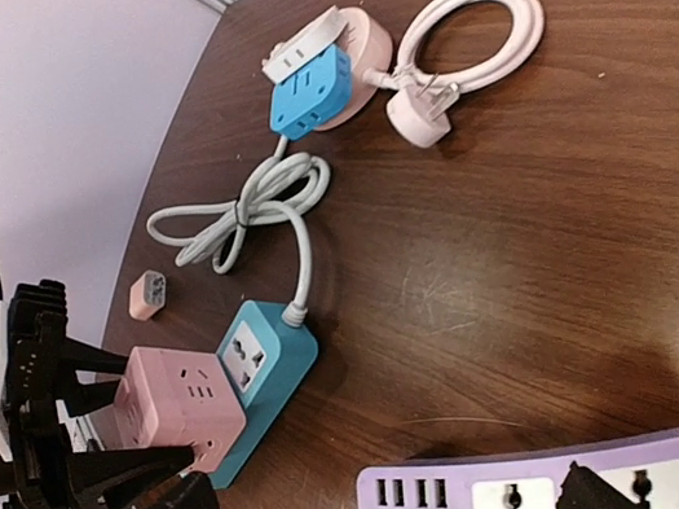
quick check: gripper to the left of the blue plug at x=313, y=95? No.
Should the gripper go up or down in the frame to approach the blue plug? Up.
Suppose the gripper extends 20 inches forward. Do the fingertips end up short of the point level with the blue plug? No.
